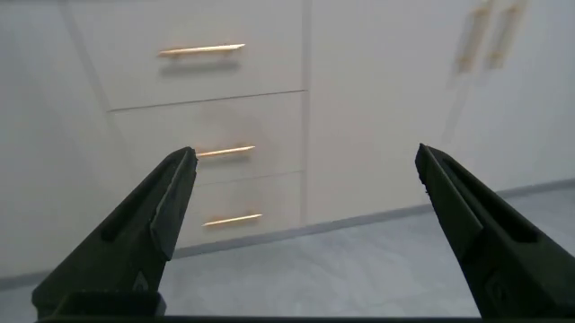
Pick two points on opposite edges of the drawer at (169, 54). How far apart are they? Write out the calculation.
Real span ≈ 41.2 cm
Edges: (88, 54), (301, 54)
Span in pixels = 301 - 88 = 213 px
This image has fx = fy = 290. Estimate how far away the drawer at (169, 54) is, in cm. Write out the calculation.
Distance = focal length × real span / span in pixels = 290 × 41.2 / 213 = 56.1 cm
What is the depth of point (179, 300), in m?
0.848
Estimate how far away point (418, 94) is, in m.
0.765
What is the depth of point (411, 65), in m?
0.709
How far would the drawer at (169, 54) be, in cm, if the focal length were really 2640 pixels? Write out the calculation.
Distance = focal length × real span / span in pixels = 2640 × 41.2 / 213 = 510.6 cm
